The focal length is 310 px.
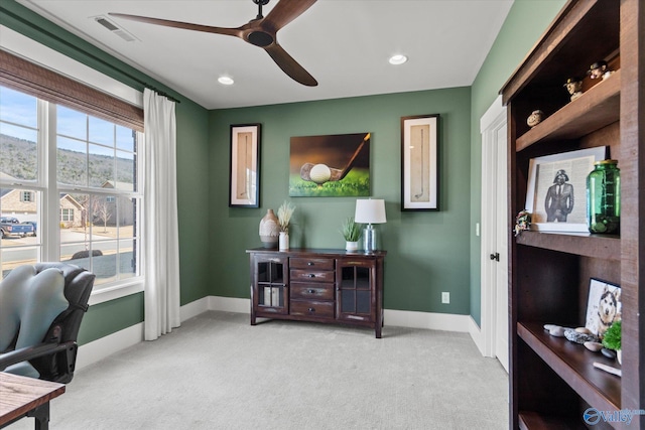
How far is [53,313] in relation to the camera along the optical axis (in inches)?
62.3

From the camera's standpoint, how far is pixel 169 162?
11.3 feet

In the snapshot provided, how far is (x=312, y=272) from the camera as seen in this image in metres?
3.45

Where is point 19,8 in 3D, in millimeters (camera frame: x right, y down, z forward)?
(-2059, -1405, 2137)

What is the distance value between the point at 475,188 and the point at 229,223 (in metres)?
3.03

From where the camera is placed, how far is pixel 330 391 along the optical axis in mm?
2252

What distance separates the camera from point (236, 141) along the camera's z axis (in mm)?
4176

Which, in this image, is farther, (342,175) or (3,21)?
(342,175)

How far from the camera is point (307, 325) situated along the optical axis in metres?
3.60

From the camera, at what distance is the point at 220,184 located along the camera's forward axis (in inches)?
169

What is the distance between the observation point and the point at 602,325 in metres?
1.07

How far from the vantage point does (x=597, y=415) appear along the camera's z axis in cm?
104

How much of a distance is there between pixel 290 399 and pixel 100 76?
10.0 ft

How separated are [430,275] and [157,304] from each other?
296 cm

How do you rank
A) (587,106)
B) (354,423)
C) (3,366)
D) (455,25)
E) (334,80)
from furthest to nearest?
(334,80), (455,25), (354,423), (3,366), (587,106)

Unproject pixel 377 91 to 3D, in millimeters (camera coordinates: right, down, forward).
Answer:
(635, -1433, 3633)

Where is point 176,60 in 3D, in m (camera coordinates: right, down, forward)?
(-1.36, -1.44, 2.93)

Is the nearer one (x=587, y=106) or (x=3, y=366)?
(x=587, y=106)

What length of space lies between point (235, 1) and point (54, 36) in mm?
1437

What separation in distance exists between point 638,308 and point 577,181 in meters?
0.59

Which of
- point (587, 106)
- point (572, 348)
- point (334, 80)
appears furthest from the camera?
point (334, 80)

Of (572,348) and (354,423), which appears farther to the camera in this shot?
(354,423)

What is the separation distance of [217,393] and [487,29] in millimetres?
3337
